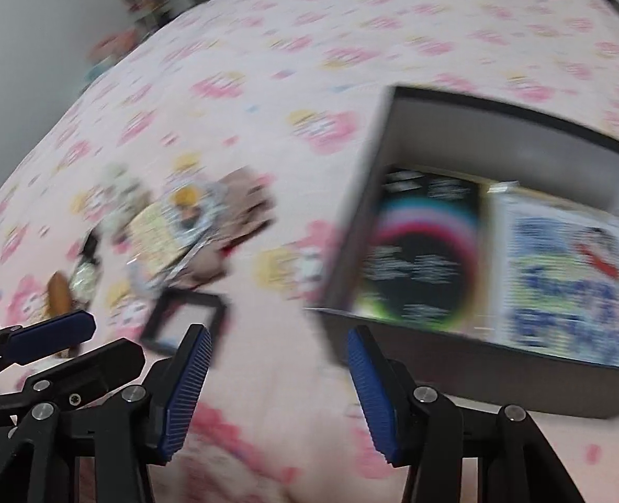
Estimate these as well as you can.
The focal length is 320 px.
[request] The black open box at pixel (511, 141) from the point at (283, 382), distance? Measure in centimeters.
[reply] 29.9 cm.
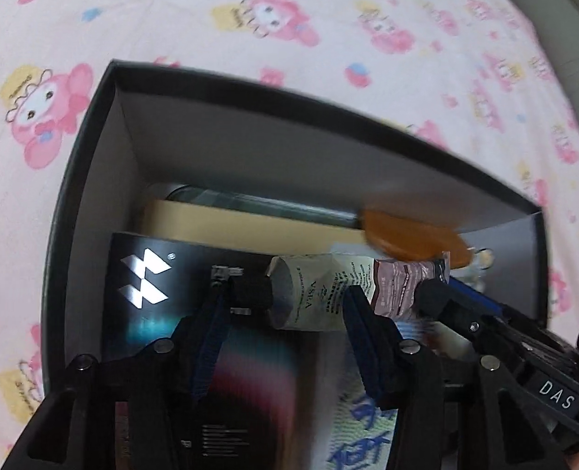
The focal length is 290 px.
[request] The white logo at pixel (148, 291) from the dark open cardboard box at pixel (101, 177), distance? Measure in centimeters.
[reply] 5.8 cm.
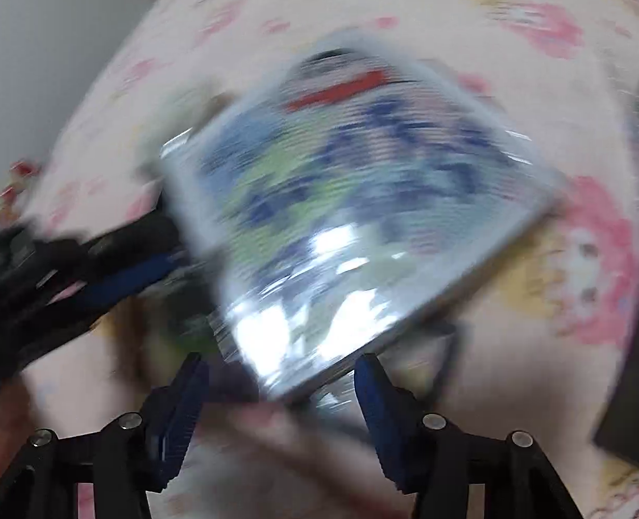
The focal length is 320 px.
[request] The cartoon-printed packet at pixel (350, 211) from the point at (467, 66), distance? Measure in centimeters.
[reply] 12.9 cm.
